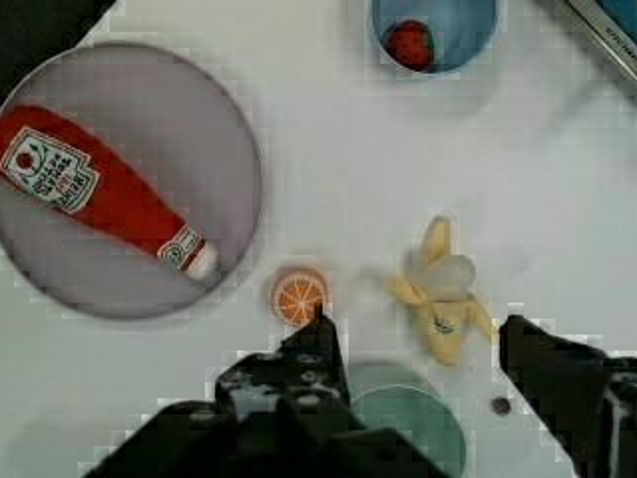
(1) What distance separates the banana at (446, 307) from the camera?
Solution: Looks like 0.573 m.
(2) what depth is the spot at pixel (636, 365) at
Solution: Somewhere near 0.134 m.
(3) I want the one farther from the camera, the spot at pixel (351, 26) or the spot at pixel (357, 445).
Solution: The spot at pixel (351, 26) is farther.
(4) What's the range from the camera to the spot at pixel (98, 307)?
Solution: The spot at pixel (98, 307) sits about 0.570 m away.
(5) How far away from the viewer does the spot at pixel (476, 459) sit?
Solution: Approximately 0.588 m.
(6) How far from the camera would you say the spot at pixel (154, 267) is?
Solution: It's roughly 0.574 m from the lens.
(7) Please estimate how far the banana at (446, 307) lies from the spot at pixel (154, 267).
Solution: About 0.276 m.
